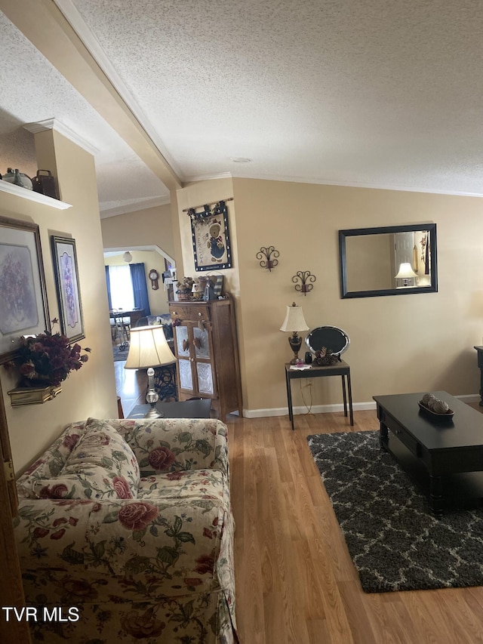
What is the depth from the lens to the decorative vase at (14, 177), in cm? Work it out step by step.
Opposite edges: (0, 174), (33, 186)
Real size across the view ≈ 17.5 cm
Size in the image = sqrt((33 - 0)^2 + (186 - 174)^2) = 35 px
Focal length ≈ 420 px
Depth = focal length * real size / size in the image = 420 * 17.5 / 35 = 210.0 cm
